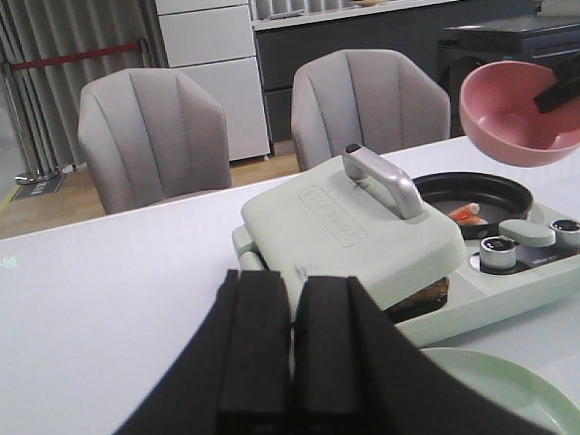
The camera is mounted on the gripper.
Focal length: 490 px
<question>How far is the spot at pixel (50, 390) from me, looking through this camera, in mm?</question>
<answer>500 millimeters</answer>
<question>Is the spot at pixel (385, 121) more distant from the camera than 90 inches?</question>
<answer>no</answer>
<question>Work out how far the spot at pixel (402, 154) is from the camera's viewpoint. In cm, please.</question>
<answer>101.3 centimeters</answer>
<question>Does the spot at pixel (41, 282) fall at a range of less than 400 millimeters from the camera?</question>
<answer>no</answer>
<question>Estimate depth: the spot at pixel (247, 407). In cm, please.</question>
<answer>7.4 centimeters</answer>
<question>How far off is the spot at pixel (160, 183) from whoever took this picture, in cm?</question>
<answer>179.0 centimeters</answer>
